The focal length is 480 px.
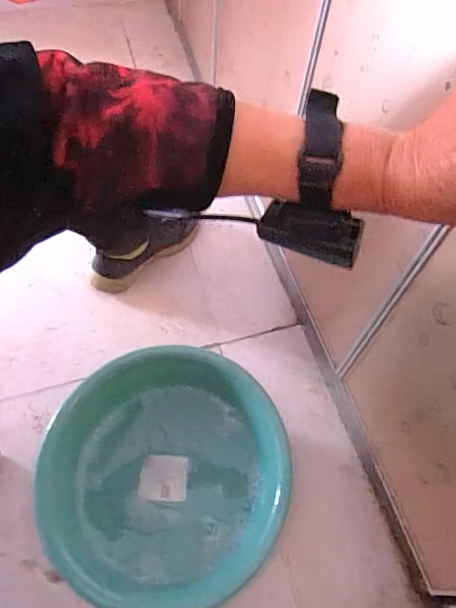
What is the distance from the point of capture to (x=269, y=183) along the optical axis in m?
0.296

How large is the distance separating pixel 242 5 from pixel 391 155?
0.646 m

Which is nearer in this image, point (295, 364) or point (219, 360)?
point (219, 360)

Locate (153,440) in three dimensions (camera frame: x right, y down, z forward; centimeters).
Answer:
(-11.5, 20.5, 79.5)

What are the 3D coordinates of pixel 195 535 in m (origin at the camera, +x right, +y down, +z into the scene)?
(-0.043, 0.321, 0.732)

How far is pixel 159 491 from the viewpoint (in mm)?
764

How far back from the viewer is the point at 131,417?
0.800 meters

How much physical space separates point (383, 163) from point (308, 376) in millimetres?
651

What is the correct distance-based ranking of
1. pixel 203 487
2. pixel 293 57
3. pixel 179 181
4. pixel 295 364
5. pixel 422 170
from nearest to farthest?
pixel 422 170 → pixel 179 181 → pixel 293 57 → pixel 203 487 → pixel 295 364

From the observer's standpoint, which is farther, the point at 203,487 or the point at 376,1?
the point at 203,487

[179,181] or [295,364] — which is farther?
[295,364]

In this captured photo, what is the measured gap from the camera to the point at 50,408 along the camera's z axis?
83.2 centimetres

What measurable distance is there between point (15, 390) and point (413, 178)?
2.493ft

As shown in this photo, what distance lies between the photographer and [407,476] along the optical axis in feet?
2.088

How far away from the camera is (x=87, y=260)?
0.966 meters

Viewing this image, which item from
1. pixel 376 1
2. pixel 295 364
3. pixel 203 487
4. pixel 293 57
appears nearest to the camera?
pixel 376 1

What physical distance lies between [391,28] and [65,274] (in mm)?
731

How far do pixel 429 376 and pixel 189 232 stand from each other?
1.786 ft

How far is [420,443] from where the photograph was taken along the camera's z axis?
58.6 centimetres

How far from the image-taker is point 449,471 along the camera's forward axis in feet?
1.775

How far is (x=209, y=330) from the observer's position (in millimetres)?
924

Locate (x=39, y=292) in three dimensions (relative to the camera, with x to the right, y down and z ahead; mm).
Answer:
(-356, -35, 921)

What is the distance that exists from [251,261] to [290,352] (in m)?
0.215
